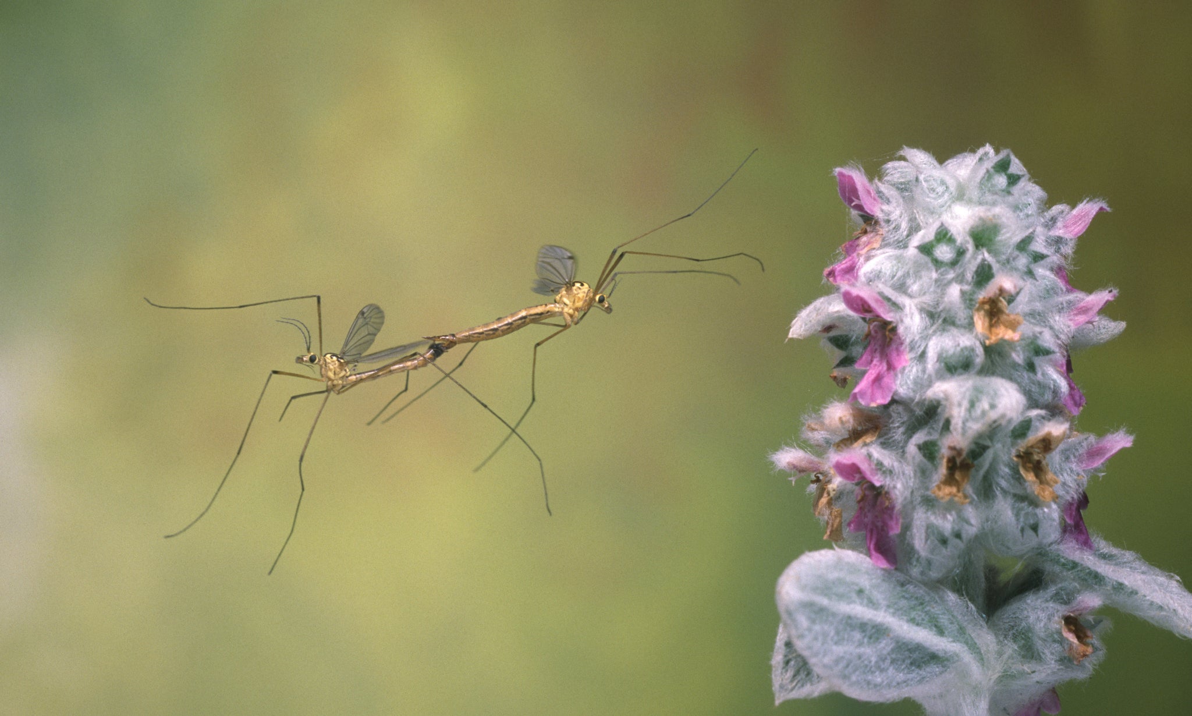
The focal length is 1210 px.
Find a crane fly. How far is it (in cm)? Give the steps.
Location: (342, 380)
Endpoints: (167, 538), (446, 348)
Apparent size = sqrt((446 - 167)^2 + (538 - 348)^2) = 338 px
Physical size ≈ 3.3 cm
Depth = focal length * physical size / apparent size = 1210 * 3.3 / 338 = 11.8 cm
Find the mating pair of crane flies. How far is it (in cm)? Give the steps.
Location: (432, 349)
Endpoints: (169, 535), (751, 154)
Apparent size = sqrt((751 - 169)^2 + (535 - 154)^2) = 696 px
Physical size ≈ 6.6 cm
Depth = focal length * physical size / apparent size = 1210 * 6.6 / 696 = 11.5 cm
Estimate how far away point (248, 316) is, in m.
0.139
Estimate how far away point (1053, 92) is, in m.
0.136
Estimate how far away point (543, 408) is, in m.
0.141
